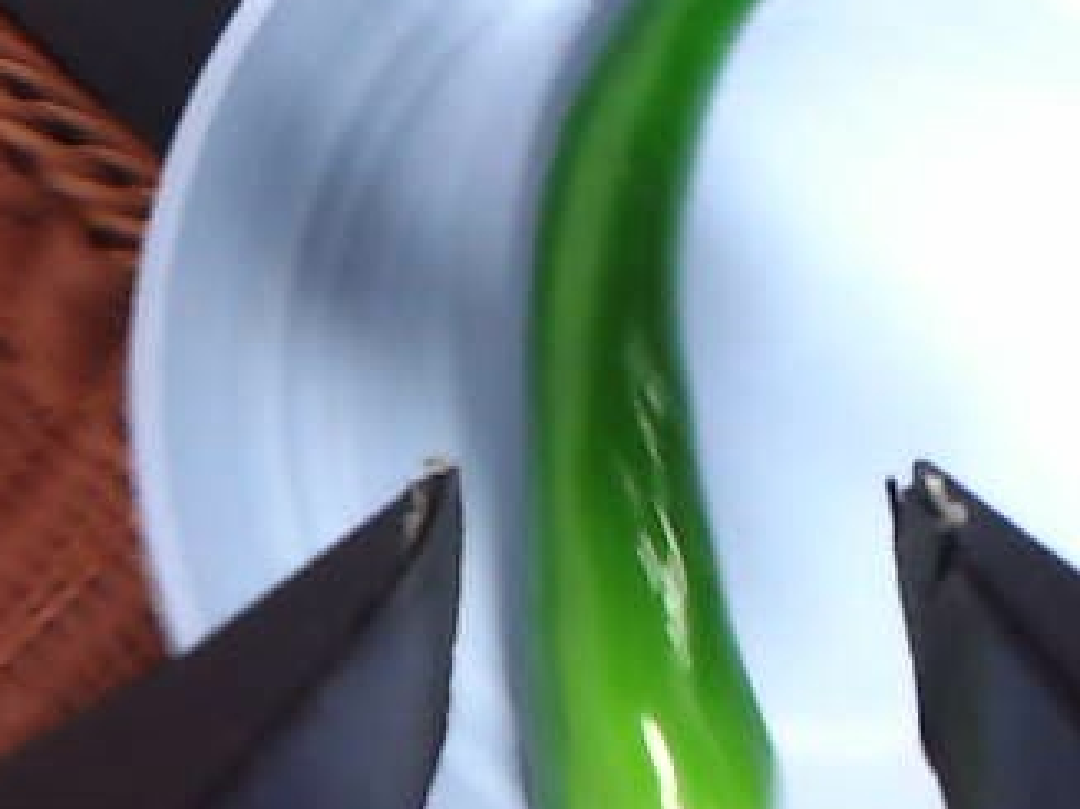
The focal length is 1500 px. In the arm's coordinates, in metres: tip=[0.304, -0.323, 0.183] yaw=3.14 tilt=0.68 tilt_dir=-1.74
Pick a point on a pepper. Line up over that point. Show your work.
Pepper: at (645, 477)
Where the gripper would land: (613, 583)
Error right in the picture ≈ 0.005 m
Error up in the picture ≈ 0.015 m
Picture right, in the arm's axes = (cos(yaw), sin(yaw)) = (cos(3.14), sin(3.14)) = (-1.000, 0.002)
Picture up, in the arm's axes = (-sin(yaw), cos(yaw)) = (-0.002, -1.000)
Move = error right · picture right + error up · picture up = 0.005 · (-1.000, 0.002) + 0.015 · (-0.002, -1.000) = (-0.005, -0.015) m
New position = tip + move = (0.304, -0.323) + (-0.005, -0.015) = (0.299, -0.338) m
Length of the move = √((-0.005)² + (-0.015)²) = 0.016 m
Lined up already (within 0.02 m)? 0.016 < 0.02, so yes
